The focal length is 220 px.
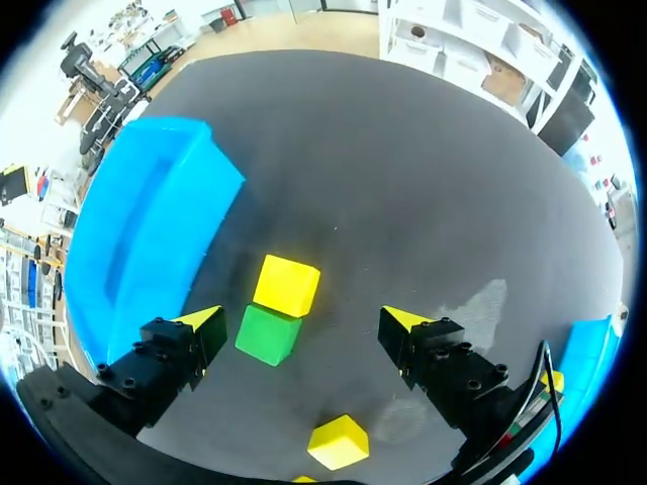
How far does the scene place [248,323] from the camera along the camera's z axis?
0.111 metres

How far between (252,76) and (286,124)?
0.425 ft

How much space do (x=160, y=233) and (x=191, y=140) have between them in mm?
62

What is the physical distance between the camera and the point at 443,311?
11.6 centimetres

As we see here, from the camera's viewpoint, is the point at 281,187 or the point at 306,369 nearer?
the point at 306,369

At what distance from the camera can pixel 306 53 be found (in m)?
0.215

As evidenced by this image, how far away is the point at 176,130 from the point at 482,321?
26.1cm

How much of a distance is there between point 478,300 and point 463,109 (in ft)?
0.606

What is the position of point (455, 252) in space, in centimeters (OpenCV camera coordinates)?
(10.0, 1.1, 12.4)

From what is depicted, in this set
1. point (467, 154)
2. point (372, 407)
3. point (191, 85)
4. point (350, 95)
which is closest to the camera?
point (372, 407)

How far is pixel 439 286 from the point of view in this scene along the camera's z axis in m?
0.122

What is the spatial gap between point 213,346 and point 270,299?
41 millimetres

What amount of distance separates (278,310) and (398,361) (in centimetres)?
7.1

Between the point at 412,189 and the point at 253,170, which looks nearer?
the point at 412,189

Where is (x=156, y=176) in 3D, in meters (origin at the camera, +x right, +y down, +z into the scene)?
(-0.187, -0.073, 0.202)

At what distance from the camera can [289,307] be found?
0.369ft

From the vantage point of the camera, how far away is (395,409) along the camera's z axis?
104 millimetres

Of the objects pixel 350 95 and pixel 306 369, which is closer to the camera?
pixel 306 369

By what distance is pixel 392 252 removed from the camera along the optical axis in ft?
0.441

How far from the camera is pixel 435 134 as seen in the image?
149 mm

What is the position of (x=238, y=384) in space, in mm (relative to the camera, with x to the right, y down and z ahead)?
(-57, 116, 130)

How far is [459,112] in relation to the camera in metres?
0.149

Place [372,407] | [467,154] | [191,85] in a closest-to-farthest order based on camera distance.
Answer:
1. [372,407]
2. [467,154]
3. [191,85]
